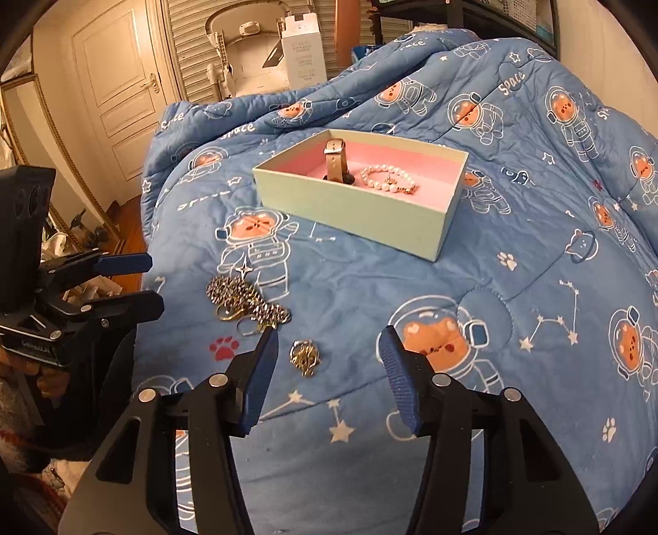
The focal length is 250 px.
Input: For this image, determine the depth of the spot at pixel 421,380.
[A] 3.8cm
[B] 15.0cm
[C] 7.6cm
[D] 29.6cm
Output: C
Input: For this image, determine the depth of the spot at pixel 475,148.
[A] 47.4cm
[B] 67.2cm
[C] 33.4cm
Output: C
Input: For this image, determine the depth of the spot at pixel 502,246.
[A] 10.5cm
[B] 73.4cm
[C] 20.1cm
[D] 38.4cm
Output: C
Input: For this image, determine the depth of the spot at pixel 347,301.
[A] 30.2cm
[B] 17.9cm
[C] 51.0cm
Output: B
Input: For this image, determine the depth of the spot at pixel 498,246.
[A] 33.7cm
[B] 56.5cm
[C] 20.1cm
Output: C
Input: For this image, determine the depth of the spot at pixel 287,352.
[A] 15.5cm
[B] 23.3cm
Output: A
